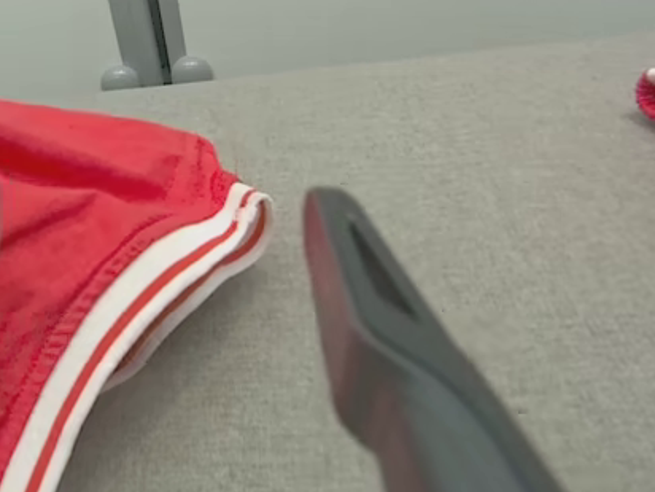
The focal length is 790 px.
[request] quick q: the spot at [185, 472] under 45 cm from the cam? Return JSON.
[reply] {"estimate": true}
